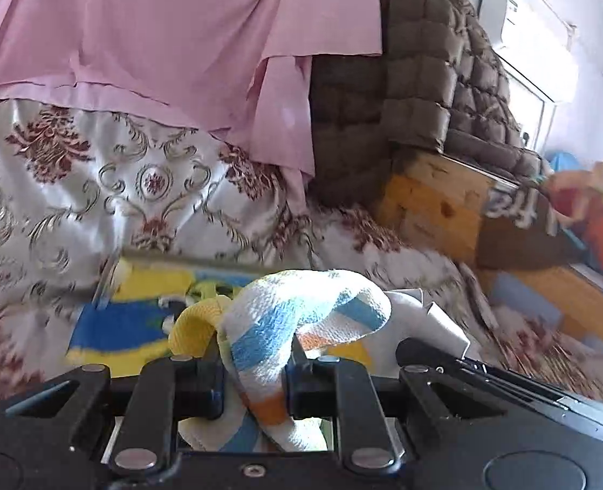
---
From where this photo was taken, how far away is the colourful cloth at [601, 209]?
Looking through the camera, the colourful cloth at [601, 209] is about 481 millimeters away.
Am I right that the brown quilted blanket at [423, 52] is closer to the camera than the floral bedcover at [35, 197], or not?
no
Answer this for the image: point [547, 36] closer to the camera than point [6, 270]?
no
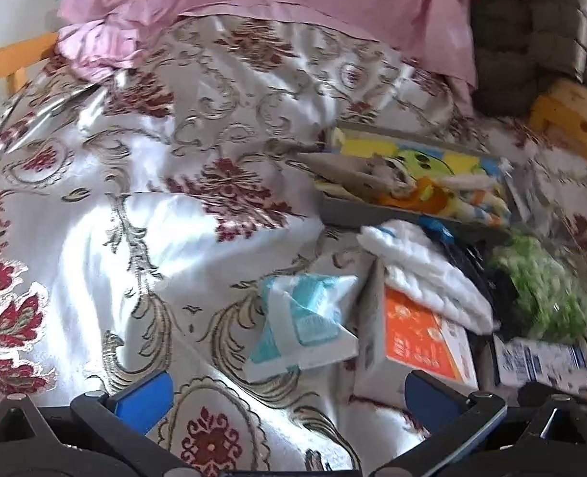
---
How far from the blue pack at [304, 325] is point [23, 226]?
The segment joining point [23, 226] and the blue pack at [304, 325] has a length of 194 millimeters.
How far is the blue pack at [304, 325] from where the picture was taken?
The blue pack at [304, 325] sits 203 millimeters from the camera.
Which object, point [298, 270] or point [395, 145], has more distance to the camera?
As for point [298, 270] and point [395, 145], the farther away is point [395, 145].
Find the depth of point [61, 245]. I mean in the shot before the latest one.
The distance between the lens and point [61, 245] is 478 millimeters.
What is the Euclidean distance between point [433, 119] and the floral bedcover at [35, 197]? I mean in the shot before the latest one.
From point [433, 119] to the floral bedcover at [35, 197] it is 685 millimeters.
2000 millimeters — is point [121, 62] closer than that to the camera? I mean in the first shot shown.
yes
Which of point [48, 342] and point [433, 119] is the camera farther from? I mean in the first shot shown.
From the camera's viewpoint, the farther of point [48, 342] and point [433, 119] is point [433, 119].
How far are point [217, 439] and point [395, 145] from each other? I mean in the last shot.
From point [217, 439] to point [395, 145] it is 541 millimeters.
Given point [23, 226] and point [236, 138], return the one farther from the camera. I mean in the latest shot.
As for point [23, 226] and point [236, 138], the farther away is point [236, 138].
